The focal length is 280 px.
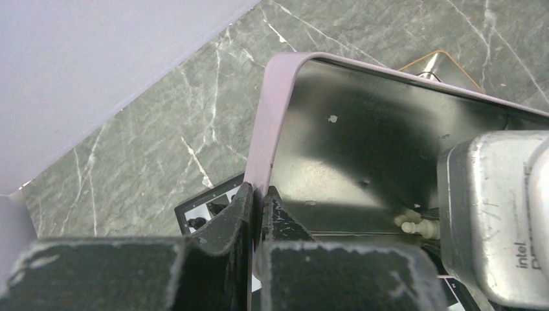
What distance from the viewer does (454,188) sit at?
81 millimetres

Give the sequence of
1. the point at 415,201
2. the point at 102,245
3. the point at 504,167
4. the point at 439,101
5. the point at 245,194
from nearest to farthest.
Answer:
the point at 102,245 → the point at 504,167 → the point at 245,194 → the point at 439,101 → the point at 415,201

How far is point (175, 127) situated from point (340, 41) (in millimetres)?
287

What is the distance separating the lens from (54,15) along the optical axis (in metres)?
0.328

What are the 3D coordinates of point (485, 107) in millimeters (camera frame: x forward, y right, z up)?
(168, 128, 30)

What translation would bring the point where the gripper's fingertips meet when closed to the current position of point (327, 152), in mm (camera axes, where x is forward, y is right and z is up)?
(21, 39, 20)

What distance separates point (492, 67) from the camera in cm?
36.5

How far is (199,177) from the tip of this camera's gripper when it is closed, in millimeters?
279

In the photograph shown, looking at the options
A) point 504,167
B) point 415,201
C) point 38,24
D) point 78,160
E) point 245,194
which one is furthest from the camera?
point 78,160

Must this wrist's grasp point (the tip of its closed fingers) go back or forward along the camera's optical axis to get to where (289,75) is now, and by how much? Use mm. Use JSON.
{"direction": "back", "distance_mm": 37}

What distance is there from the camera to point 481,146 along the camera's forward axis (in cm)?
6.9

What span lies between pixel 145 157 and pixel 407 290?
0.459 meters

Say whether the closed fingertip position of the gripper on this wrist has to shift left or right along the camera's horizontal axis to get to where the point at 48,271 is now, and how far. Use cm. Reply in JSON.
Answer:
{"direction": "left", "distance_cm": 2.0}

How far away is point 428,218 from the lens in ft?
0.617

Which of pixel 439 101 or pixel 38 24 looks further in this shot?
pixel 38 24

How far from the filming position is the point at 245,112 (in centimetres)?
42.2

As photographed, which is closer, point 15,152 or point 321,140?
point 321,140

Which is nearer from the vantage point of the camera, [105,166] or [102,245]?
[102,245]

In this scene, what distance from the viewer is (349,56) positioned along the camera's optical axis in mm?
413

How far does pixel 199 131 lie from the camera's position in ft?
1.410

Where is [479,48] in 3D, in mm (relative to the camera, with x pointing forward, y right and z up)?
(376, 280, 147)

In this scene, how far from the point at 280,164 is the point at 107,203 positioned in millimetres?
375

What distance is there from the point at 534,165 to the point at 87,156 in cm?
54.2

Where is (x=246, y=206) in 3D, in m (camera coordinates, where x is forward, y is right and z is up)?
(0.109, -0.011, -0.019)

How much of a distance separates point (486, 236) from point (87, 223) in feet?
1.642

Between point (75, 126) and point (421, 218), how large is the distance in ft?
1.677

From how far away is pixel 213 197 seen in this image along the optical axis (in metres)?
0.378
